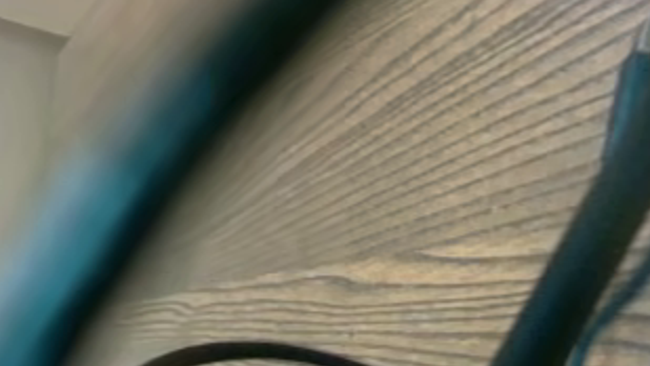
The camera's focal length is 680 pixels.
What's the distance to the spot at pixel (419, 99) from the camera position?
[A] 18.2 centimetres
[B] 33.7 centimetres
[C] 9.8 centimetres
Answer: B
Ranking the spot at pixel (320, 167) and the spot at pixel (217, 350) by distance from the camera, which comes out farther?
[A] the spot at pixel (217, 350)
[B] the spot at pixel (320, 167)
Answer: A
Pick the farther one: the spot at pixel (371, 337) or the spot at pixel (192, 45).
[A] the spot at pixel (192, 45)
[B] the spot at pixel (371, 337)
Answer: A
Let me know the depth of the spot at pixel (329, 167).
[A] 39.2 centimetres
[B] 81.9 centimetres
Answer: A
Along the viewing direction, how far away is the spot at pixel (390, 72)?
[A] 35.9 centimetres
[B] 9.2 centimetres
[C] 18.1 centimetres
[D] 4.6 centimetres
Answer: A
